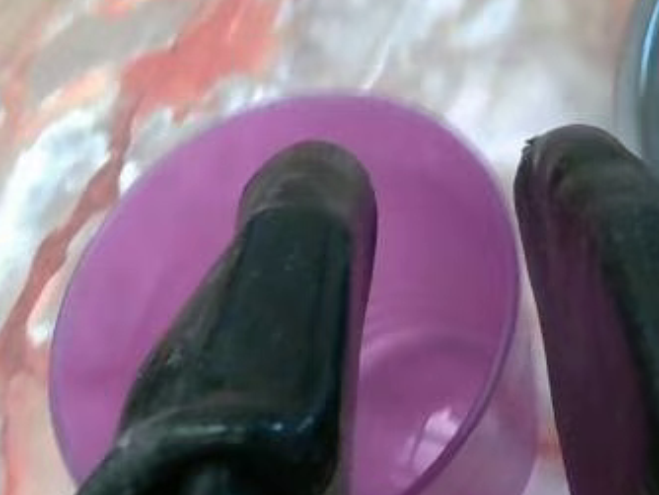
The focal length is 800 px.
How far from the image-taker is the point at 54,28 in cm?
33.9

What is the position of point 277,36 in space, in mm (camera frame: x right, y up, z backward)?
(-18, 75, -286)

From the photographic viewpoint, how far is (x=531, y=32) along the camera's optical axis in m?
0.242

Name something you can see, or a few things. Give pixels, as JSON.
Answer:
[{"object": "purple plastic cup", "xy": [371, 353]}]

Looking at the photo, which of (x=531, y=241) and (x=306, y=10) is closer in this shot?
(x=531, y=241)

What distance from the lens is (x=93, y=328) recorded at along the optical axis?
0.147m

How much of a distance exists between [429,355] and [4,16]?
262 mm

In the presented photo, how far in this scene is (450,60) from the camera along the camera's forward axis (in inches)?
9.79

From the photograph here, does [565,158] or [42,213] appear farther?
[42,213]

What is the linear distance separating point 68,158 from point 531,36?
166 mm

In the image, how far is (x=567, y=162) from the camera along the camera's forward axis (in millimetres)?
91

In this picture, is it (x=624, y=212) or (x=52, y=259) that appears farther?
(x=52, y=259)

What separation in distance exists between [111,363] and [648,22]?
146 millimetres

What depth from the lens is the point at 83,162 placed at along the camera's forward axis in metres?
0.290

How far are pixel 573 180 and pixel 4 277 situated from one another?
23.1 centimetres

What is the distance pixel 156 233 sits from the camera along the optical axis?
0.152 m

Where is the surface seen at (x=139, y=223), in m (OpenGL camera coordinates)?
(-0.035, 0.004, -0.152)

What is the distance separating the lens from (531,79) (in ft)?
0.762
